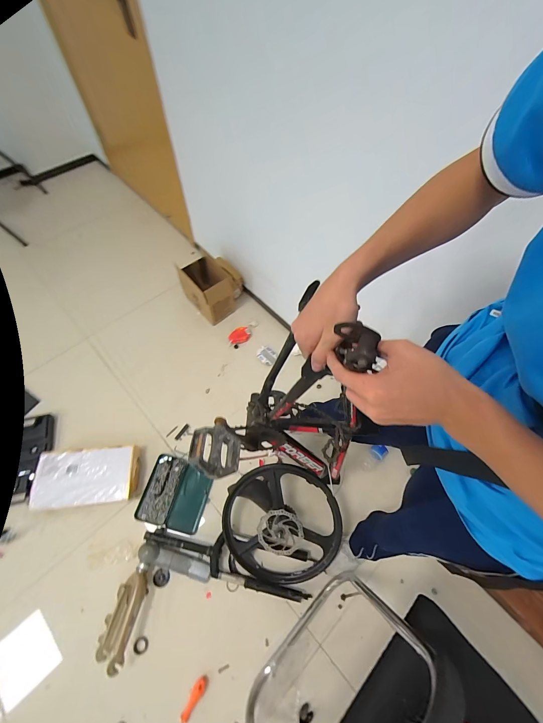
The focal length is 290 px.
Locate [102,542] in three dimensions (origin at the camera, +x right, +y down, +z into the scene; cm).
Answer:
(-60.2, 64.6, 101.8)

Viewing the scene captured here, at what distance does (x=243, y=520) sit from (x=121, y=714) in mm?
613

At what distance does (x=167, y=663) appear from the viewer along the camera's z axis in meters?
0.908

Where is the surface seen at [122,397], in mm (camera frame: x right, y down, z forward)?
(-663, 159, 1268)

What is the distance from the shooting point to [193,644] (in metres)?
0.932

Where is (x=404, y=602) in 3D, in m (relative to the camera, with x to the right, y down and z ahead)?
(0.469, 0.853, 1.011)

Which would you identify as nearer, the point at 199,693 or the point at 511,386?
the point at 511,386

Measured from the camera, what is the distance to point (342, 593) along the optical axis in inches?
39.48

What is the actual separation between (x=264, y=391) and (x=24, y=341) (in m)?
1.679

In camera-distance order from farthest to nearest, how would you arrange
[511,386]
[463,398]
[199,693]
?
[199,693] > [511,386] > [463,398]

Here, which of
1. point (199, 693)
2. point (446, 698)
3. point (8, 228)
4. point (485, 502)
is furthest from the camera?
point (8, 228)

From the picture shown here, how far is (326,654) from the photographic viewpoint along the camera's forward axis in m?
0.931

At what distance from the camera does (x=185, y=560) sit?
3.334 feet

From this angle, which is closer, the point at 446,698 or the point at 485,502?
the point at 485,502

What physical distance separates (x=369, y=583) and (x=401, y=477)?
1.325 feet

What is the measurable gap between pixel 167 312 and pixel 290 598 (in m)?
1.314

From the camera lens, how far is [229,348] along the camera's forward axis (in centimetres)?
144.0

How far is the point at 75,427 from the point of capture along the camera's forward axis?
1.182m

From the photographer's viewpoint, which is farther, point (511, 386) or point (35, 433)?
point (35, 433)

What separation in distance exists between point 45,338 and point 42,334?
29mm

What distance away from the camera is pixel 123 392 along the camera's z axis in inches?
50.35

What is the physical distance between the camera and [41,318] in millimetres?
1710

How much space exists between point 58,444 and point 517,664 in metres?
1.901
